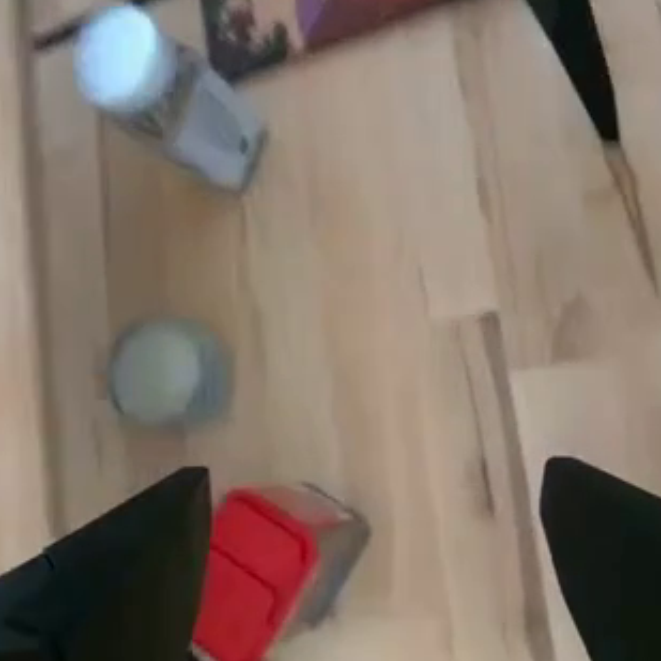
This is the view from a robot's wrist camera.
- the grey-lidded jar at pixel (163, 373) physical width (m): 0.065
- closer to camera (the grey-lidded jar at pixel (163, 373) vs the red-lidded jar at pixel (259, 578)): red-lidded jar
